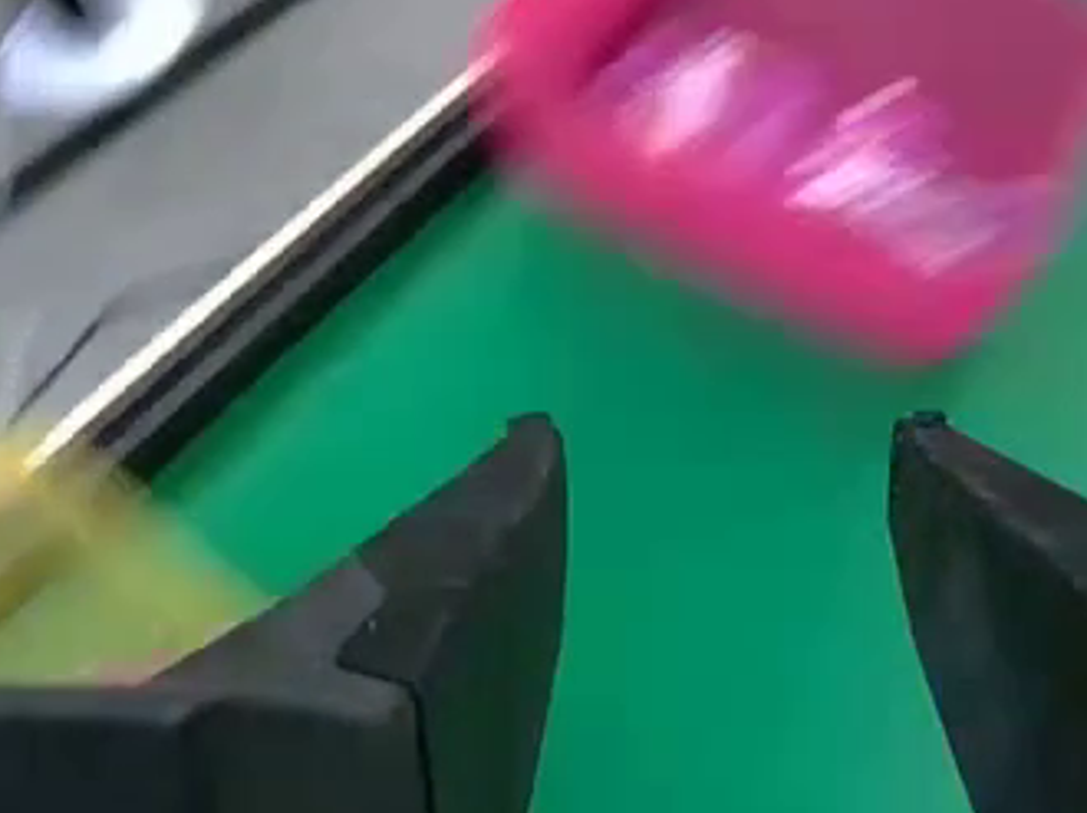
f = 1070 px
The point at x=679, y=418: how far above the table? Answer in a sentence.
It's 0.0cm up.

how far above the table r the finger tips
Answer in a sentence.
I'd estimate 19.9cm.

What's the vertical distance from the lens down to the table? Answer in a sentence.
It's 30.1cm up.

